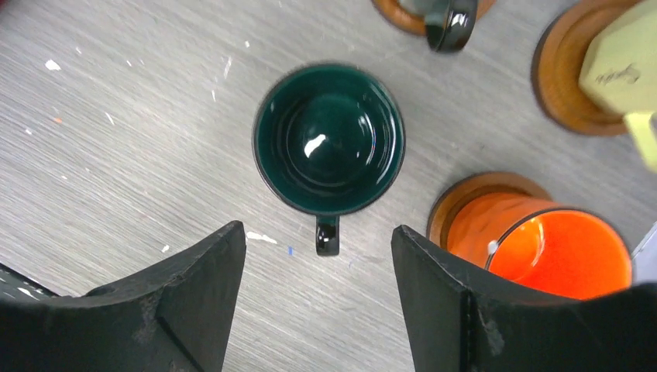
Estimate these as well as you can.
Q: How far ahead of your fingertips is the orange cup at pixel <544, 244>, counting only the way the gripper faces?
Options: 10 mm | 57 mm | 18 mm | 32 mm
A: 57 mm
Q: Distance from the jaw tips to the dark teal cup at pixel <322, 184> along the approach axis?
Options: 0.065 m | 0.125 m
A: 0.065 m
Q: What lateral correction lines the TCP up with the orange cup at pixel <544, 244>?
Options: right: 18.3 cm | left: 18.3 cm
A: right: 18.3 cm
